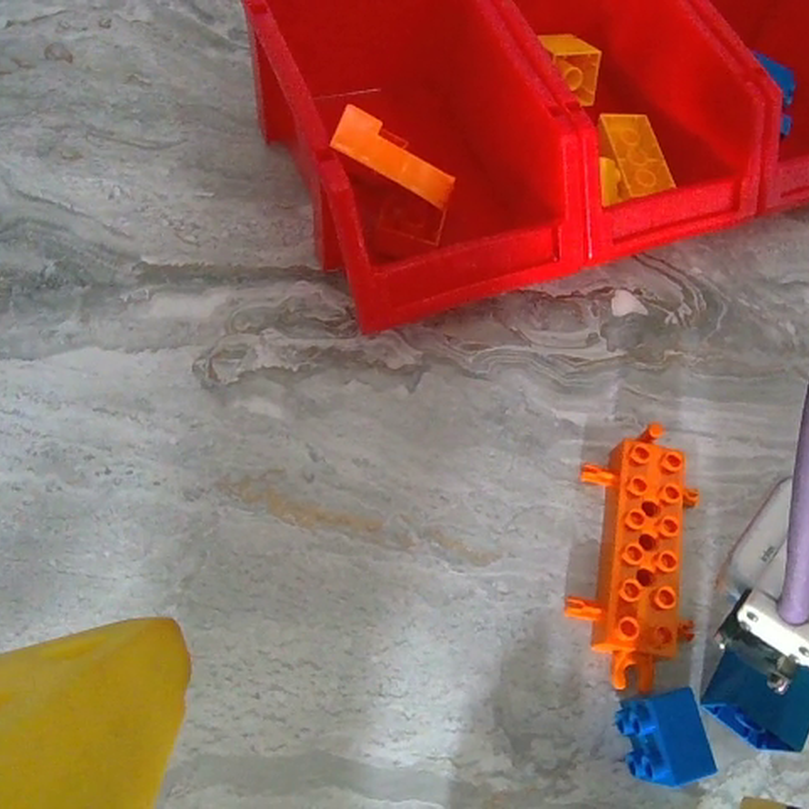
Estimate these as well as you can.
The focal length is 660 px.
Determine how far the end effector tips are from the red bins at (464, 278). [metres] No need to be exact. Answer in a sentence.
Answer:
I estimate 0.24m.
